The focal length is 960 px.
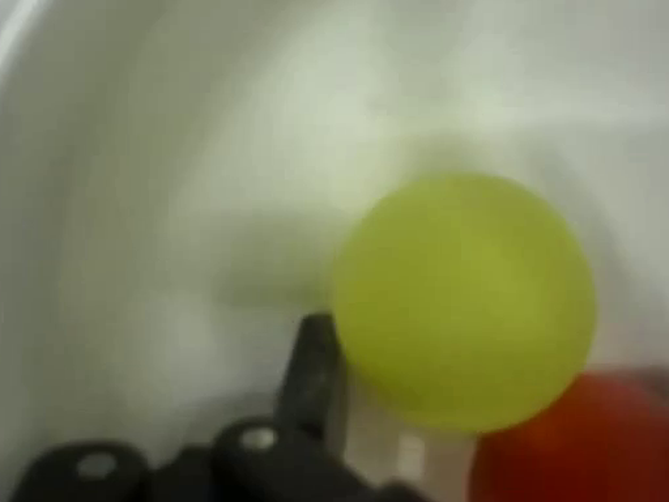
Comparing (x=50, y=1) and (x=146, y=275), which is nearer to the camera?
(x=50, y=1)

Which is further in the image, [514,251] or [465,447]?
[465,447]

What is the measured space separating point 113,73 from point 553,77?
78 mm

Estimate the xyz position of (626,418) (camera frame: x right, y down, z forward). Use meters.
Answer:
(0.046, 0.027, 0.151)

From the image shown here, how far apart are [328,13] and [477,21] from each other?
0.026 m

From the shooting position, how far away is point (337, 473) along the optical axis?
0.110m

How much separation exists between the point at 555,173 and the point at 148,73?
3.01 inches

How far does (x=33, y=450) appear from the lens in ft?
0.416

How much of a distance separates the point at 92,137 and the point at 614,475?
9.0 cm

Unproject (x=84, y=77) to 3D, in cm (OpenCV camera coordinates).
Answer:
(-2.7, -1.9, 10.4)

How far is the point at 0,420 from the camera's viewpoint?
11.9 centimetres

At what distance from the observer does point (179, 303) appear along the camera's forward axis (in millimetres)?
156

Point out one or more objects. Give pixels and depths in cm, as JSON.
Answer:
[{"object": "red ball", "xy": [593, 476], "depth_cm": 14.4}, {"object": "yellow ball", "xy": [465, 303], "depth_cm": 14.0}]

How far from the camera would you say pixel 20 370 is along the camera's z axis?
120 millimetres

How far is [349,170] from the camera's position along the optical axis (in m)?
0.162

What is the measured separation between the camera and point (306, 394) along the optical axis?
13.1 cm

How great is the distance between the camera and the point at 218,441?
0.393 ft

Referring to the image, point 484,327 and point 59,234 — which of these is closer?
point 59,234
